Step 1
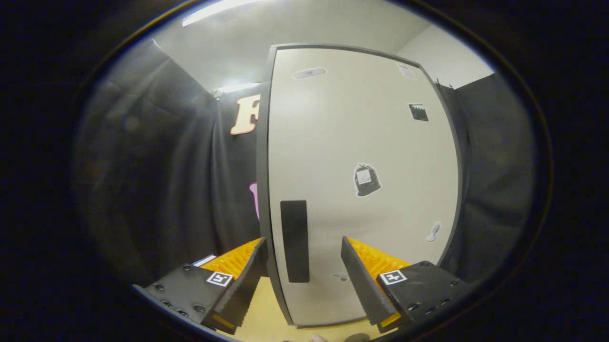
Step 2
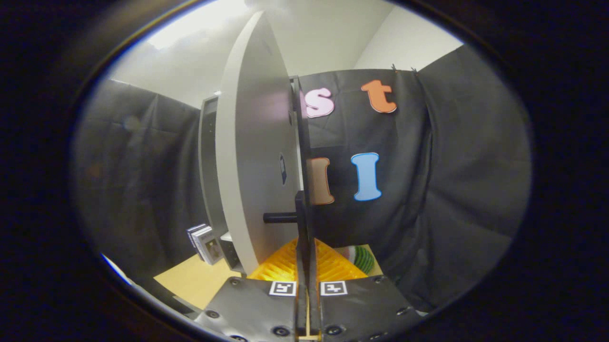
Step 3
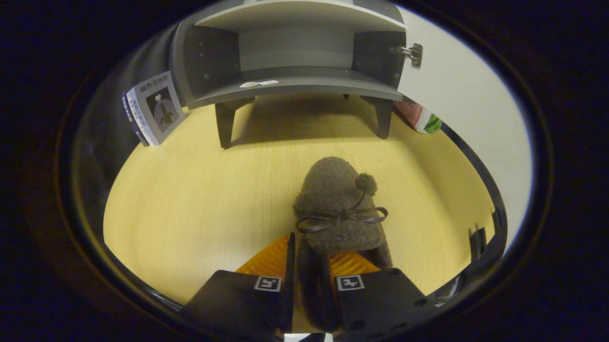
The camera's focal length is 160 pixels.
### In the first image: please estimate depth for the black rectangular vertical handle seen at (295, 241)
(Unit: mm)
198 mm

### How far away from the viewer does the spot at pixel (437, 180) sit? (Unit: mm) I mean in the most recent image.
242 mm

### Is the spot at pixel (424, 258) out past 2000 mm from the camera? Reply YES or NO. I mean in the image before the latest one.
NO

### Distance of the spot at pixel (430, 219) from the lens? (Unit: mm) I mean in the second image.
744 mm

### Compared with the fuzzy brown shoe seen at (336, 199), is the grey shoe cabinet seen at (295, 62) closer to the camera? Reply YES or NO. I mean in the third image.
NO

